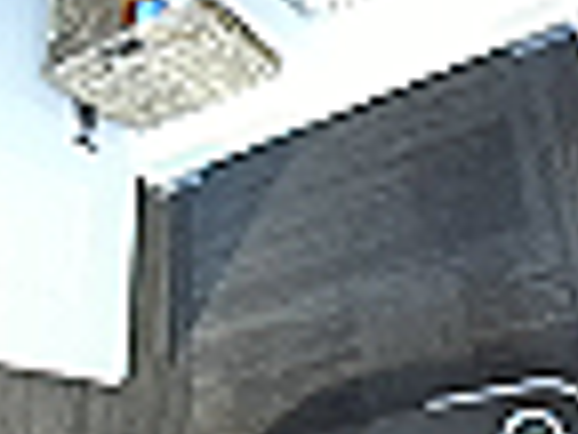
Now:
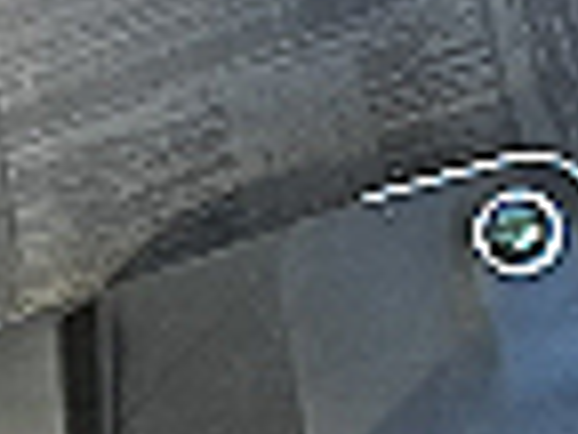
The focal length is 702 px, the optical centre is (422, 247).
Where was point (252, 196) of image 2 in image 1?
[368, 385]
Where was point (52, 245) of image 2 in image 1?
[215, 409]
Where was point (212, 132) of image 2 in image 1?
[344, 329]
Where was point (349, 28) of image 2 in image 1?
[456, 253]
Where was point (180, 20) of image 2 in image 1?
[329, 238]
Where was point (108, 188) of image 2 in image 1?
[262, 367]
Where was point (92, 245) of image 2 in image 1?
[244, 412]
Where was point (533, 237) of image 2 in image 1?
out of view
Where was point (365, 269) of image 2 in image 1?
out of view
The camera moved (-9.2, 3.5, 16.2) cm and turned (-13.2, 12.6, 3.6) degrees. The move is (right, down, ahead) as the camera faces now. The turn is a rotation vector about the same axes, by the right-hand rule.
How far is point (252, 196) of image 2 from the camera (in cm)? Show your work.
Same point in image 1: (368, 385)
Lens distortion: small
Corrected for the turn = (368, 385) rotated by (13.2, -12.6, -3.6) degrees = (213, 231)
Disparity in x = 213 - 252 = -39 px
Pixels from centre = 213 - 422 = -209 px
Depth = (focal length × move right - pixels from centre × move ahead) / disparity = (702 × (-9.2) - (-209) × 16.2) / (-39) = (-6458.4 - (-3385.8)) / (-39) = -3072.6 / (-39) = 78.8 cm
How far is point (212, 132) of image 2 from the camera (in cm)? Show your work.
Same point in image 1: (344, 329)
Lens distortion: small
Corrected for the turn = (344, 329) rotated by (13.2, -12.6, -3.6) degrees = (181, 176)
Disparity in y = 176 - 132 = 44 px
Pixels from centre = 176 - 247 = -71 px
Depth = (focal length × move down - pixels from centre × move ahead) / disparity = (702 × 3.5 - (-71) × 16.2) / 44 = (2457 - (-1150.2)) / 44 = 3607.2 / 44 = 82.0 cm
